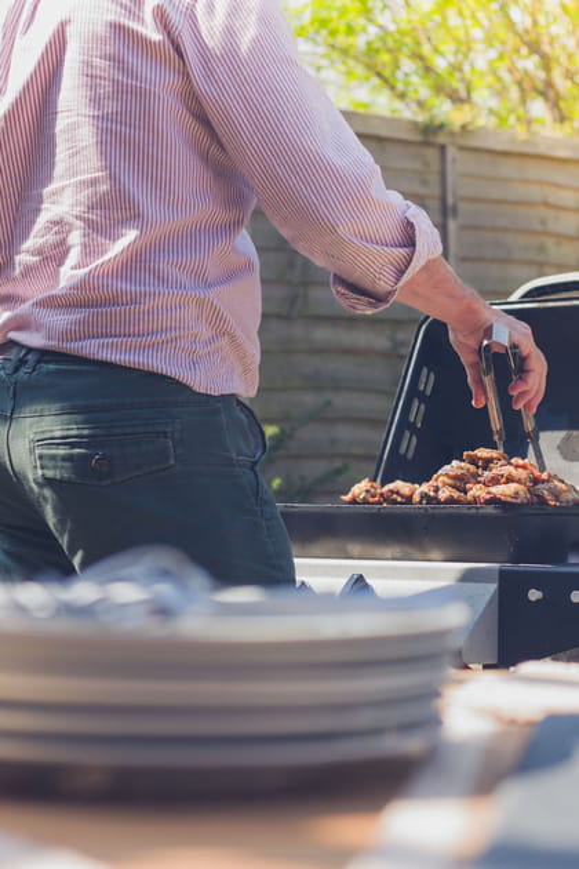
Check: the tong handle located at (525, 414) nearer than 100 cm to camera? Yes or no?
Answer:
No
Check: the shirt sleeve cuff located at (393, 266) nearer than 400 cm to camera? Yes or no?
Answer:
Yes
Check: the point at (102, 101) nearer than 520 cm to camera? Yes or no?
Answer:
Yes
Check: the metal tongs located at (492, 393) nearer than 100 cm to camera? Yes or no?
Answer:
No
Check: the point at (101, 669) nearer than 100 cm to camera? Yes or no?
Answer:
No
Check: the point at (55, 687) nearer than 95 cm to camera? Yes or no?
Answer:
No
